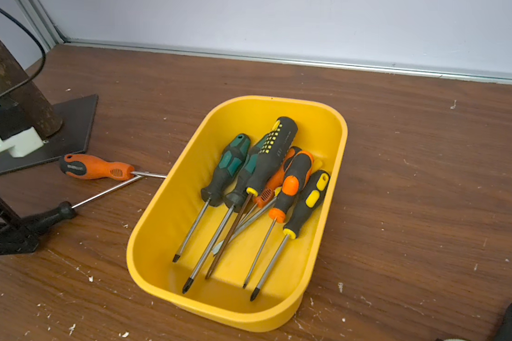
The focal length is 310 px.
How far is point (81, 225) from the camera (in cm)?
40.2
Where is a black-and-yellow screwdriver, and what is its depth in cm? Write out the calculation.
Position in the image: (312, 196)
Opposite edges: (250, 299), (326, 172)
Size in pixels = √((326 - 250)² + (299 - 172)²) = 148 px
True size ≈ 15.6 cm
Distance = focal length × true size / size in pixels = 310 × 15.6 / 148 = 32.7 cm
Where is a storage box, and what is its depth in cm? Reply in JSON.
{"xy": [235, 115], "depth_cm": 38.9}
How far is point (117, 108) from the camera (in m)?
0.55
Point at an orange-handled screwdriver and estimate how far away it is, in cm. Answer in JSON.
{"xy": [81, 165], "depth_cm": 41.4}
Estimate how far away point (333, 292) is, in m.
0.30
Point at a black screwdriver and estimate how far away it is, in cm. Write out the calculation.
Position in the image: (232, 160)
Opposite edges: (176, 261), (245, 134)
Size in pixels = √((245 - 176)² + (261 - 134)²) = 145 px
True size ≈ 16.8 cm
Distance = focal length × true size / size in pixels = 310 × 16.8 / 145 = 35.9 cm
